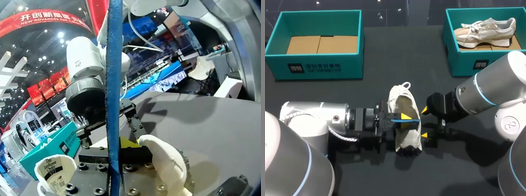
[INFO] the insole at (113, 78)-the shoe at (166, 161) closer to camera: insole
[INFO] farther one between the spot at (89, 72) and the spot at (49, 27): spot at (49, 27)
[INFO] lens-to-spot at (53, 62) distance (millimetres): 5100
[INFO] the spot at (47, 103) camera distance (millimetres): 5028
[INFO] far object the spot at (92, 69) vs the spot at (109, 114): spot at (92, 69)
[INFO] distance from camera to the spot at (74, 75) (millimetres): 205
